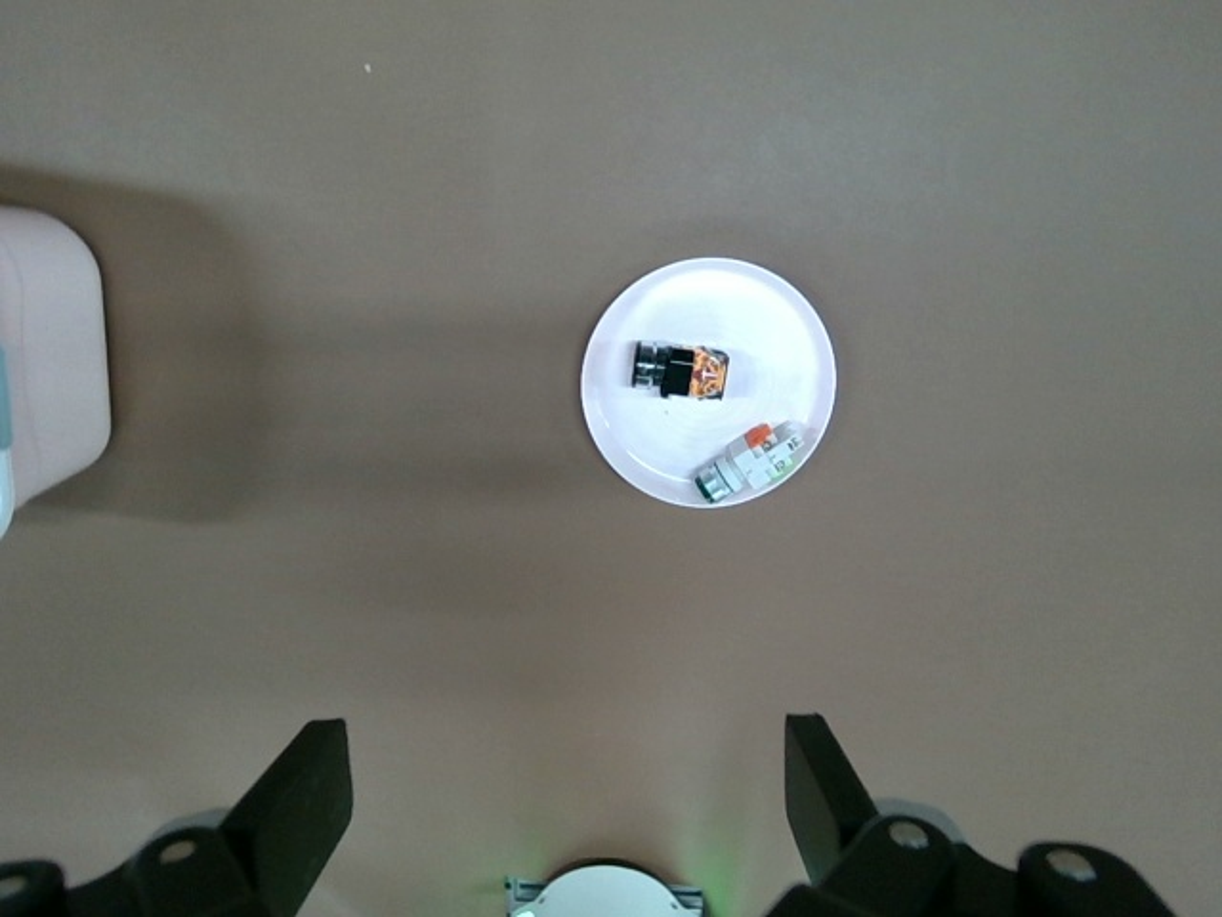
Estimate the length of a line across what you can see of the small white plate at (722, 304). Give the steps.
Physical size: about 18.6 cm
Edges: (581, 383), (835, 383)
Size in the image = 835 - 581 = 254 px
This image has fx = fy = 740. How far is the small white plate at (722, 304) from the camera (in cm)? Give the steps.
Distance from the camera = focal length * physical size / size in the image = 740 * 18.6 / 254 = 54.2 cm
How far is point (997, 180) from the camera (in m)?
0.505
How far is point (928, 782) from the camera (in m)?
0.652
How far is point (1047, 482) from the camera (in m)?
0.566
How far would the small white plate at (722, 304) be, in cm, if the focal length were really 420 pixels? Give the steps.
Distance from the camera = focal length * physical size / size in the image = 420 * 18.6 / 254 = 30.8 cm
